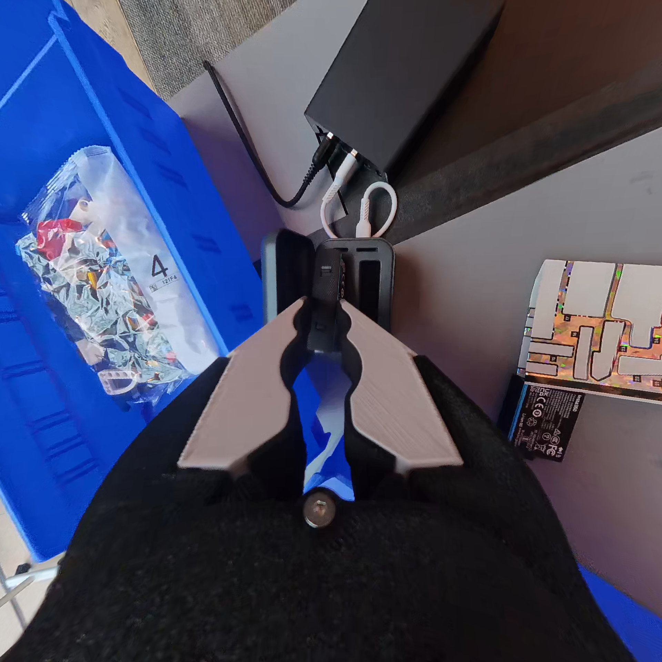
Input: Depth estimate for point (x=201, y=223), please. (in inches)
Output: 6.9in
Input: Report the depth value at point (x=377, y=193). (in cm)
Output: 20.1cm
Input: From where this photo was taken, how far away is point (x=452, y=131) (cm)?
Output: 18.4cm
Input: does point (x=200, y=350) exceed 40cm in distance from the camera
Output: no
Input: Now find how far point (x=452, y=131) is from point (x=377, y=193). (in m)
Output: 0.060m
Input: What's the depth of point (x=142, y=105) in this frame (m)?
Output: 0.171m
